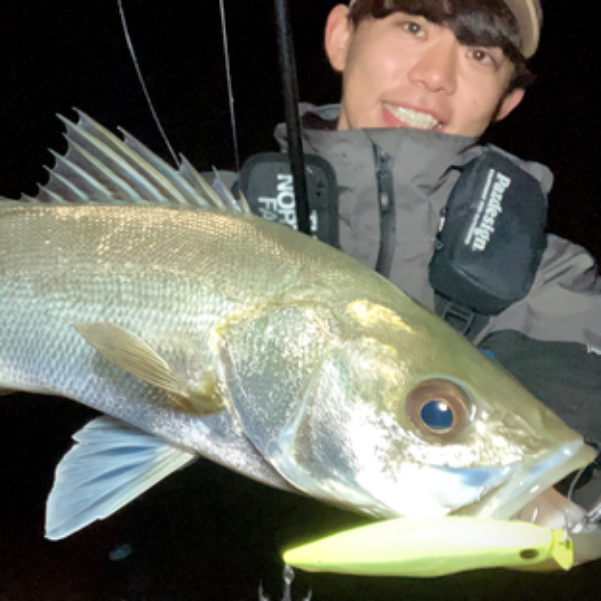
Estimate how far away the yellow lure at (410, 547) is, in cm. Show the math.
Opposite edges: (284, 553), (573, 543)
True size ≈ 13.1 cm
Size in pixels = sqrt((573 - 284)^2 + (553 - 543)^2) = 289 px
Focal length ≈ 790 px
Distance = focal length * true size / size in pixels = 790 * 13.1 / 289 = 35.8 cm
